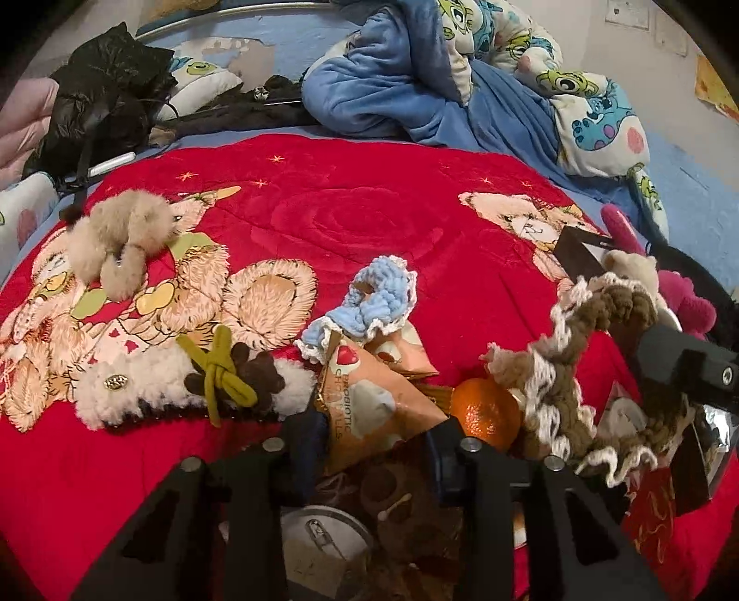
- the round pin badge at pixel x=323, y=541 depth: 3.3 in
- the red blanket at pixel x=360, y=223 depth (from camera): 9.9 in
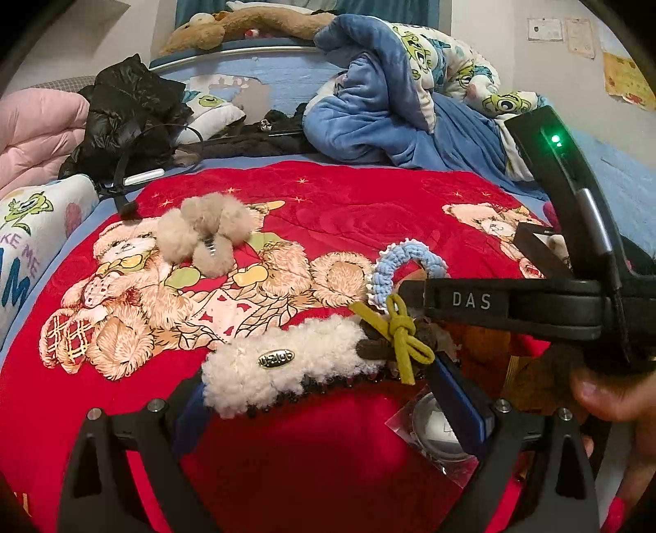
- the red teddy-bear blanket at pixel x=349, y=213 depth: 13.7 in
- the white fleecy hair clip at pixel x=283, y=361 depth (from camera): 3.4 in
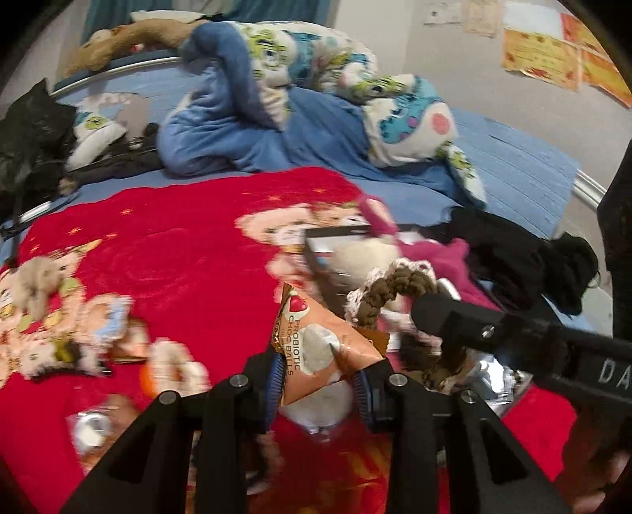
- the orange snack packet at pixel x=316, y=344 depth: 3.6 in
- the red blanket at pixel x=189, y=237 depth (from camera): 13.7 in
